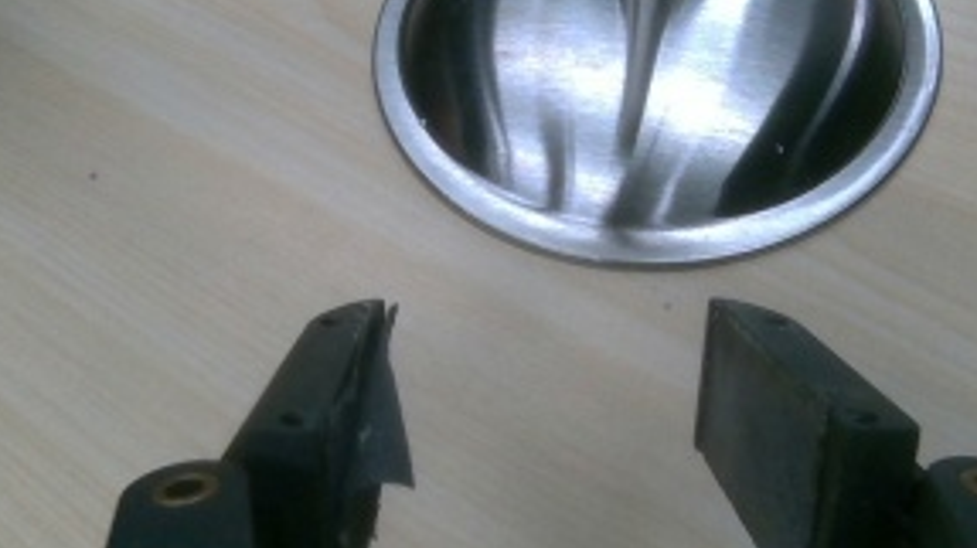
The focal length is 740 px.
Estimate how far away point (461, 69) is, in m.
0.194
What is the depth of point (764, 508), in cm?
8.5
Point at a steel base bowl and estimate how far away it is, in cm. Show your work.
Position in the image: (662, 66)
Opposite edges: (376, 81), (937, 81)
Apparent size = 937 - 376 = 561 px
True size ~ 13.8 cm
Depth = focal length * true size / apparent size = 740 * 13.8 / 561 = 18.2 cm
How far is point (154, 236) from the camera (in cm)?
18.9
